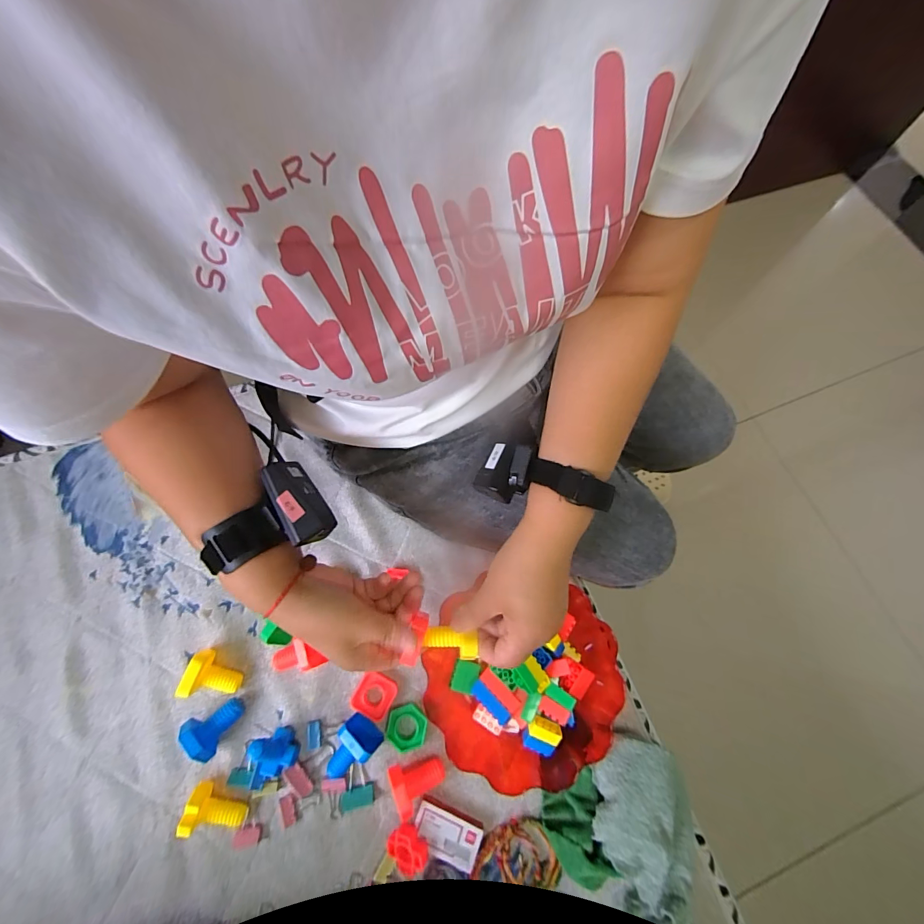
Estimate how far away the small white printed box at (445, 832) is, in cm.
41.5
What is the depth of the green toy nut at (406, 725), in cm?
44.1
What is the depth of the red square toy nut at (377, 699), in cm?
45.6
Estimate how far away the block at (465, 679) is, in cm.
45.9
